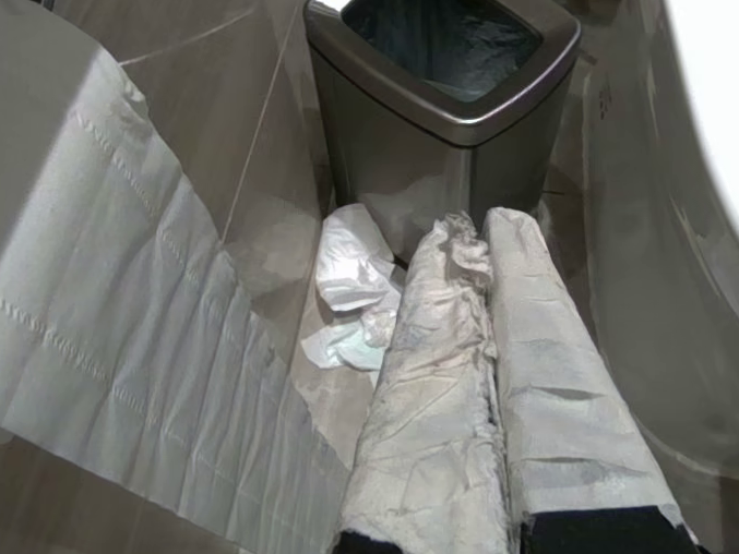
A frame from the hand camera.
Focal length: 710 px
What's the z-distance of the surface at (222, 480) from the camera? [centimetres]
Around 31.7 cm.
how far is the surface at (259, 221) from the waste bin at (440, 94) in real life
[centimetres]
Around 19.7 cm.
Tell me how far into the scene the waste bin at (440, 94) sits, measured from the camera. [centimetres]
Around 59.4 cm.
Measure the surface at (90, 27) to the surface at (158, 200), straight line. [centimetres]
Around 16.4 cm.
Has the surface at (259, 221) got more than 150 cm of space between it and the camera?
No.
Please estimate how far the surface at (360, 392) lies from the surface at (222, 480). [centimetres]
Around 47.5 cm.
